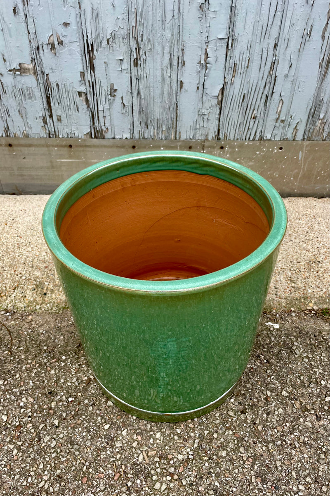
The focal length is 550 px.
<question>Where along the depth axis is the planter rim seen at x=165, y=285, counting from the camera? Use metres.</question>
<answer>Roughly 0.779 metres from the viewpoint.</answer>
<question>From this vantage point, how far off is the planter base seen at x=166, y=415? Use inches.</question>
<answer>I'd say 39.2 inches.</answer>
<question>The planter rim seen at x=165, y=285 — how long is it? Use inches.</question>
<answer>It's about 14.4 inches long.</answer>
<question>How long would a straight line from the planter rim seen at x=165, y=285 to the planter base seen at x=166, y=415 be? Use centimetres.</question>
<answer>Somewhere around 33.0 centimetres.</answer>
